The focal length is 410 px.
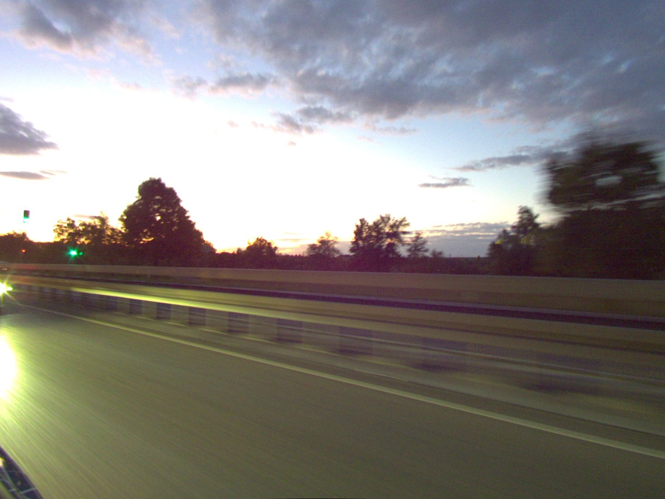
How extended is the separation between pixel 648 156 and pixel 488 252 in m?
64.2

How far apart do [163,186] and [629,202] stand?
156 ft

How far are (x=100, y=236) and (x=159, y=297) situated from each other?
4854 centimetres

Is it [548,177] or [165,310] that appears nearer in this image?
[165,310]

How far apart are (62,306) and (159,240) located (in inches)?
1441

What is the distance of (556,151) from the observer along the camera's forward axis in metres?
18.0

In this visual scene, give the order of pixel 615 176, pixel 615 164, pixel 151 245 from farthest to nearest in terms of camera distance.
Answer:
pixel 151 245, pixel 615 164, pixel 615 176

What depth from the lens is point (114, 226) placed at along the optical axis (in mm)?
47771

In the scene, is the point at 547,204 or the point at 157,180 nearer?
the point at 547,204

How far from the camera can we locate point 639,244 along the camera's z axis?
15.8m

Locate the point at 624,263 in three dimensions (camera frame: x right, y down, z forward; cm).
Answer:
(1134, 54, 1638)

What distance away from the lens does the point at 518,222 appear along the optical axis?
7998cm

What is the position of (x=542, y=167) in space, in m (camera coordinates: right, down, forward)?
(9.12, -3.45, 18.26)

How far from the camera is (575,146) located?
16410mm

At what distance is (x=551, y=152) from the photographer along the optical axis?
17.8 metres

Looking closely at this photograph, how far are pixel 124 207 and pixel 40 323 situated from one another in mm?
43861

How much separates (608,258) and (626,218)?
1.64 metres

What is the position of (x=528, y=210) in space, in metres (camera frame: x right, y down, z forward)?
(36.76, -7.14, 79.02)

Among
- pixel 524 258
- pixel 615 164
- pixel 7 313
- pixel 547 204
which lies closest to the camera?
pixel 7 313

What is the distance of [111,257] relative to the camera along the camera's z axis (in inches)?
1810

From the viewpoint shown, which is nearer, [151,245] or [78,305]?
[78,305]

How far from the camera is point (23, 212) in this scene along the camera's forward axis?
42.1m

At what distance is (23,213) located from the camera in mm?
42093
